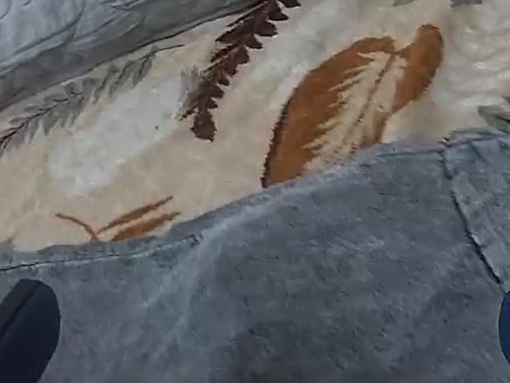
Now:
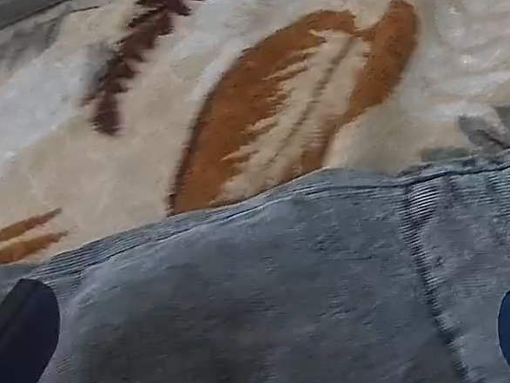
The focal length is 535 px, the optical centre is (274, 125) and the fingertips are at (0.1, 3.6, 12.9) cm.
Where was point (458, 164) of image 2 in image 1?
[478, 134]
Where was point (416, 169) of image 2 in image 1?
[446, 139]
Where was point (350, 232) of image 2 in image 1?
[401, 183]
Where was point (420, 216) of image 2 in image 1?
[453, 170]
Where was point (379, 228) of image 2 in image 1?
[423, 180]
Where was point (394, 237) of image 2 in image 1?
[434, 185]
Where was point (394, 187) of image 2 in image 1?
[432, 152]
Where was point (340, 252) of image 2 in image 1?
[394, 197]
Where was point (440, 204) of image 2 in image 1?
[466, 162]
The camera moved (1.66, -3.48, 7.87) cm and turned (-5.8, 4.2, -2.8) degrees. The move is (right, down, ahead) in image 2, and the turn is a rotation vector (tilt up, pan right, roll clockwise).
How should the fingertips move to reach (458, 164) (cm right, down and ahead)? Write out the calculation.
Match in image 1: (478, 134)
Lens distortion: significant, but it mostly cancels in the depth
Without the rotation = (478, 134) rotated by (5.8, -4.2, 2.8) degrees = (435, 89)
Shift in y = 89 - 164 = -75 px
Pixels from centre = 89 - 125 = -36 px
Depth = (focal length * move down - pixels from centre * move ahead) / shift = (535 * (-3.48) - (-36) * 7.87) / (-75) = (-1861.8 - (-283.32)) / (-75) = -1578.48 / (-75) = 21.0 cm
Right of the camera ~ 7.6 cm
Down from the camera ~ 1.6 cm
From the fingertips = (right, down, depth) - fingertips = (7.6, 1.6, 21.0) - (0.1, 3.6, 12.9) = (7.5, -2.0, 8.1) cm
If I closed now, would that point be between the fingertips? no
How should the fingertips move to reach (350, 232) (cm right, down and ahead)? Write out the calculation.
Match in image 1: (401, 183)
Lens distortion: small
Without the rotation = (401, 183) rotated by (5.8, -4.2, 2.8) degrees = (358, 133)
Shift in y = 133 - 232 = -99 px
Pixels from centre = 133 - 125 = 8 px
Depth = (focal length * move down - pixels from centre * move ahead) / shift = (535 * (-3.48) - 8 * 7.87) / (-99) = (-1861.8 - 62.96) / (-99) = -1924.76 / (-99) = 19.4 cm
Right of the camera = (x - centre x) * depth / focal length = (350 - 274) * 19.4 / 535 = 2.8 cm
Down from the camera = (y - centre y) * depth / focal length = (232 - 125) * 19.4 / 535 = 3.9 cm
From the fingertips = (right, down, depth) - fingertips = (2.8, 3.9, 19.4) - (0.1, 3.6, 12.9) = (2.7, 0.3, 6.5) cm
If I closed now, would that point be between the fingertips? no
